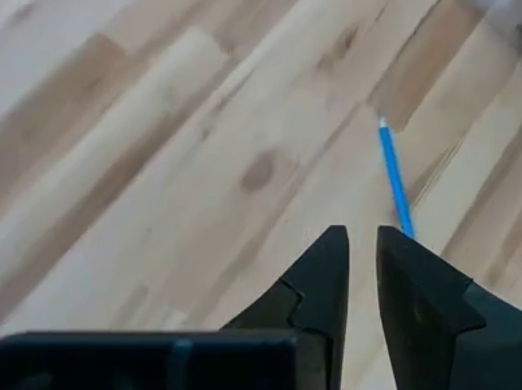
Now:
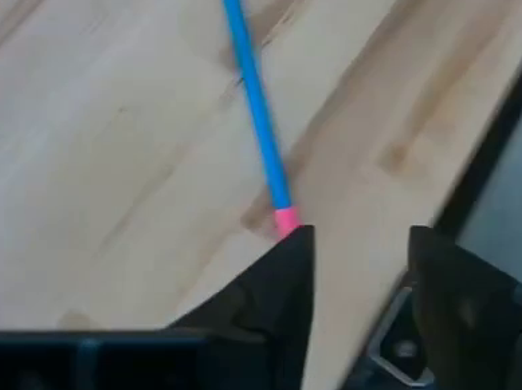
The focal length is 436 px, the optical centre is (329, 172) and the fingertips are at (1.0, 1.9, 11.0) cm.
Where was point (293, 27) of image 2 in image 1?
[430, 193]
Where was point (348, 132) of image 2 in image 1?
[464, 259]
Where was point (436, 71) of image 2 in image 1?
[520, 215]
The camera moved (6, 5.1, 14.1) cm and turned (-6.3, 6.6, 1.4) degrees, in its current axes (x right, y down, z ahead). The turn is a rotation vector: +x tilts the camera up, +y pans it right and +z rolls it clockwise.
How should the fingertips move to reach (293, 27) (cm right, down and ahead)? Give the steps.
Same point in image 1: (430, 193)
Lens distortion: small
Without the rotation = (430, 193) rotated by (6.3, -6.6, -1.4) degrees = (378, 143)
Disparity in y = 143 - 27 = 116 px
Pixels from centre = 143 - 172 = -29 px
Depth = (focal length * move down - pixels from centre * move ahead) / disparity = (436 * 5.1 - (-29) * 14.1) / 116 = (2223.6 - (-408.9)) / 116 = 2632.5 / 116 = 22.7 cm
Right of the camera = (x - centre x) * depth / focal length = (293 - 329) * 22.7 / 436 = -1.9 cm
Down from the camera = (y - centre y) * depth / focal length = (27 - 172) * 22.7 / 436 = -7.5 cm
Offset = (right, down, depth) - fingertips = (-1.9, -7.5, 22.7) - (1.0, 1.9, 11.0) = (-2.9, -9.4, 11.7) cm
Is that point where the fingertips would close? no
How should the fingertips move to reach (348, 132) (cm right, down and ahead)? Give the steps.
Same point in image 1: (464, 259)
Lens distortion: small
Without the rotation = (464, 259) rotated by (6.3, -6.6, -1.4) degrees = (410, 206)
Disparity in y = 206 - 132 = 74 px
Pixels from centre = 206 - 172 = 34 px
Depth = (focal length * move down - pixels from centre * move ahead) / disparity = (436 * 5.1 - 34 * 14.1) / 74 = (2223.6 - 479.4) / 74 = 1744.2 / 74 = 23.6 cm
Right of the camera = (x - centre x) * depth / focal length = (348 - 329) * 23.6 / 436 = 1.0 cm
Down from the camera = (y - centre y) * depth / focal length = (132 - 172) * 23.6 / 436 = -2.2 cm
Offset = (right, down, depth) - fingertips = (1.0, -2.2, 23.6) - (1.0, 1.9, 11.0) = (0.0, -4.1, 12.6) cm
Is that point where the fingertips would close? no
